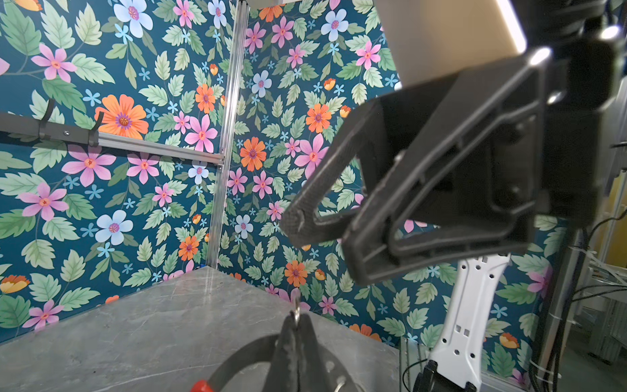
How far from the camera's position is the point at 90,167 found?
1.642ft

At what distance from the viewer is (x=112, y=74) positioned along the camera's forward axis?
50.7 centimetres

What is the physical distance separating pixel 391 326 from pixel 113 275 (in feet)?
2.61

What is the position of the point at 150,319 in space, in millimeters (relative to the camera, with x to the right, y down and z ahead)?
(-402, 283, 525)

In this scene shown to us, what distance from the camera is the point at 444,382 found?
350mm

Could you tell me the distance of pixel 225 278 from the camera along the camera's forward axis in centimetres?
78.4

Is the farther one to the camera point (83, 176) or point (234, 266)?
point (234, 266)

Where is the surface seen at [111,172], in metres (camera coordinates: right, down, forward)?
(-0.513, -0.056, 0.539)

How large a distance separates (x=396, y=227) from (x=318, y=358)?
4.5 cm

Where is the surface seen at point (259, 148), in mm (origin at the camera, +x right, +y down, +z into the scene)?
(-204, -164, 829)

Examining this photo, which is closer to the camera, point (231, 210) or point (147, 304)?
point (147, 304)

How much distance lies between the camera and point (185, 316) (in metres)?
0.56

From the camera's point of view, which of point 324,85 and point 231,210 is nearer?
point 324,85

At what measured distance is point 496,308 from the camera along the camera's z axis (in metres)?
0.60

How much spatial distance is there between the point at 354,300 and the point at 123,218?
2.307ft

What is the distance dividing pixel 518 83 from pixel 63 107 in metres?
0.70

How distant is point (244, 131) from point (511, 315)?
37.32 inches

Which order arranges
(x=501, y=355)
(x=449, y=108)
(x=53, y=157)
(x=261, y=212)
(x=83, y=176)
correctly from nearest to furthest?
(x=449, y=108), (x=53, y=157), (x=83, y=176), (x=501, y=355), (x=261, y=212)

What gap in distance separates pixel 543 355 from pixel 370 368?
15.24 inches

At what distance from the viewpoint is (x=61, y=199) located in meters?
0.46

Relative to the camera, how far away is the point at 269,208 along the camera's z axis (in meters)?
0.82

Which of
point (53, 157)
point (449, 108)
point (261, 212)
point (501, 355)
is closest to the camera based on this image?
point (449, 108)

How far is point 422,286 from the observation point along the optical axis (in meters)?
0.65
